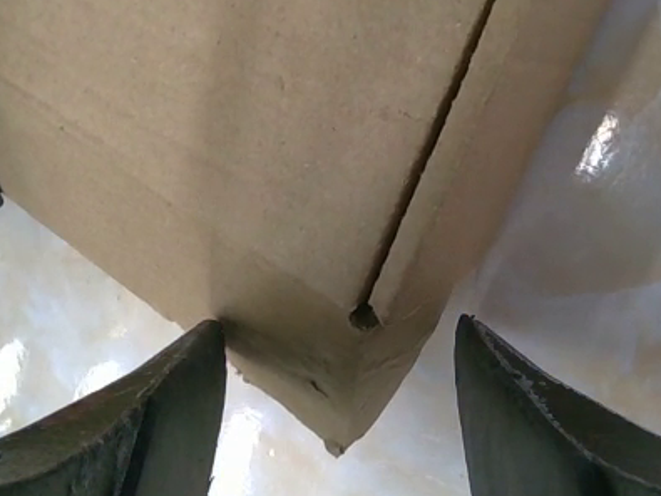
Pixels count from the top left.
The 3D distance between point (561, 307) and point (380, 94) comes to 7.2 centimeters.
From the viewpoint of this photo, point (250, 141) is 11.5 centimeters away.
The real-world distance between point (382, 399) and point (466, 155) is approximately 6.4 centimeters.
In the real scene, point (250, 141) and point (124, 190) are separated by 3.8 centimeters, point to point.
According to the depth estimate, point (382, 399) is 14.1 centimeters from the camera.
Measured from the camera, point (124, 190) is 13.8 centimeters away.
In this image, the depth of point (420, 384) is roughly 16.6 centimeters.
